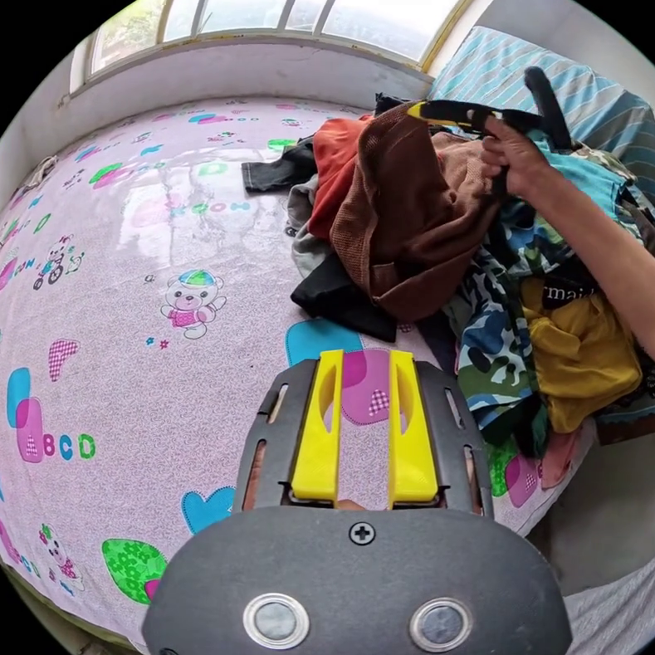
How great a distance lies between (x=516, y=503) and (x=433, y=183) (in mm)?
642

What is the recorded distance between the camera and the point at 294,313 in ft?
1.271

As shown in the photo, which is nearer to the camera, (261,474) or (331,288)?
(261,474)

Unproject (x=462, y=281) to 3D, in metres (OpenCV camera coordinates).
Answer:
(0.257, -0.096, 0.398)

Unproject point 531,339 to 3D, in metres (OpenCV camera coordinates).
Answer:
(0.366, 0.011, 0.317)

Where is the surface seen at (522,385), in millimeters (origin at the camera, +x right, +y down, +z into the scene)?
(327, 90, 295)

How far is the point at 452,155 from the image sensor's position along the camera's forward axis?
1.194 ft

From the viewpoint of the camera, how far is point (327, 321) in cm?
39.4

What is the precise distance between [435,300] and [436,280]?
0.131 ft

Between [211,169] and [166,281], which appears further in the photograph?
[211,169]

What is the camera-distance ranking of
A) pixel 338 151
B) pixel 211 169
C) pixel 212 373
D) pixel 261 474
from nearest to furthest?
pixel 261 474 < pixel 212 373 < pixel 338 151 < pixel 211 169

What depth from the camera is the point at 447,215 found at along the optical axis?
32.9 centimetres

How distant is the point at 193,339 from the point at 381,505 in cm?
37.7

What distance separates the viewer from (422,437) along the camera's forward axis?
0.230 ft

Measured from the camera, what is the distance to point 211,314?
0.354 metres

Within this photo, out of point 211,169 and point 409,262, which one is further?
point 211,169

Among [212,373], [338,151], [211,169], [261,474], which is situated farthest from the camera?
[211,169]

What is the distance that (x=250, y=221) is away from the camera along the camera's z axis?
1.535ft

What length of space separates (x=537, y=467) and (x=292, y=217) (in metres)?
0.807

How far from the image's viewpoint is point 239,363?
12.97 inches

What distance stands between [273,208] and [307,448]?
54.6 cm

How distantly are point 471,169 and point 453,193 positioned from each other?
0.256 ft

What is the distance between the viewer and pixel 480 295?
36.6 cm
